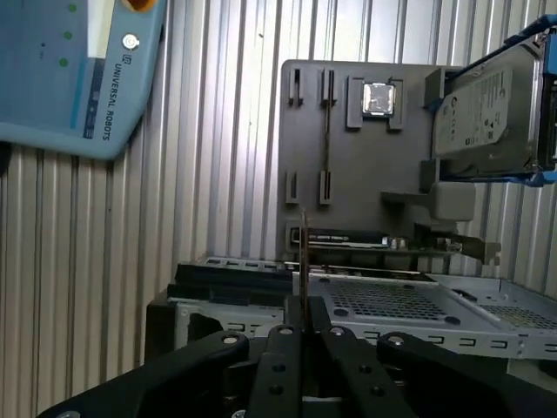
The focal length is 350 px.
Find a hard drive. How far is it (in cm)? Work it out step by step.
Location: (483, 110)
Edge pixels: (495, 52), (495, 177)
Size in the image = 177 − 52 = 125 px
Actual size ≈ 10.4 cm
Distance from the camera = focal length × actual size / size in the image = 350 × 10.4 / 125 = 29.1 cm
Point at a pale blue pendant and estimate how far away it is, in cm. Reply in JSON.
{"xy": [70, 78], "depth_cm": 34.8}
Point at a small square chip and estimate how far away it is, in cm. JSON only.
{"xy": [378, 98], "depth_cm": 36.7}
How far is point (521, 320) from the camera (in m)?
0.29
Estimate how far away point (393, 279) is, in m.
0.35
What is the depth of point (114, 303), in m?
0.40
